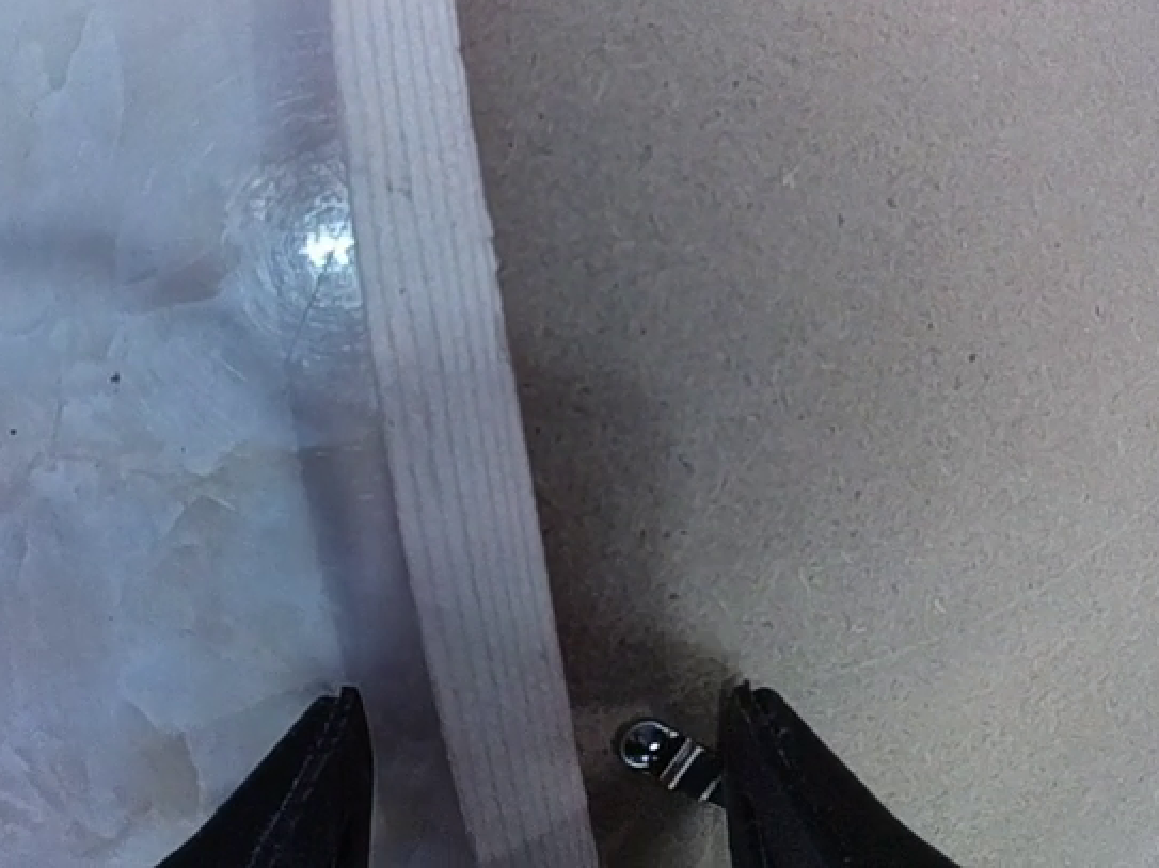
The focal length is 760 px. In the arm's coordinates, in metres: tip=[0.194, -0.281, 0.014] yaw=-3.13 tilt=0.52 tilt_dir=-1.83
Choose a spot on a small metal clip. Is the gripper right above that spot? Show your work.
Small metal clip: pixel (658, 749)
Going straight down, the gripper lands at: (544, 730)
Gap right in the picture ≈ 0.017 m
Gap up in the picture ≈ -0.006 m
Picture right, in the arm's axes = (cos(yaw), sin(yaw)) = (cos(-3.13), sin(-3.13)) = (-1.000, -0.012)
Picture up, in the arm's axes = (-sin(yaw), cos(yaw)) = (0.012, -1.000)
Move = gap right × picture right + gap up × picture up = 0.017 × (-1.000, -0.012) + (-0.006) × (0.012, -1.000) = (-0.017, 0.006) m
Goal = tip + move = (0.194, -0.281) + (-0.017, 0.006) = (0.177, -0.275) m
Length of the move = √((-0.017)² + 0.006²) = 0.018 m
Lined up (within 0.02 m)? 0.018 < 0.02, so yes
